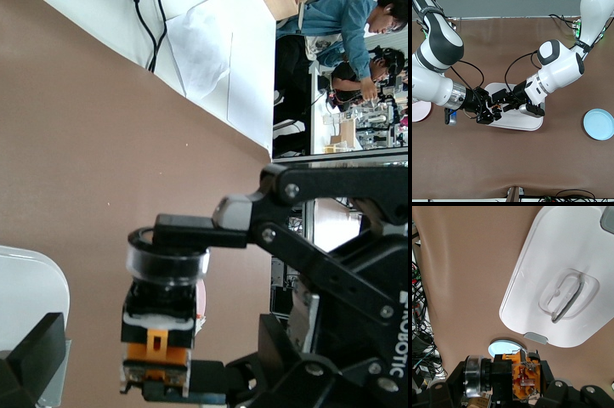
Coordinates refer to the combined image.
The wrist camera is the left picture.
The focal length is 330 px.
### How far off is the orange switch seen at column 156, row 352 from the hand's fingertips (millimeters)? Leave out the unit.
20

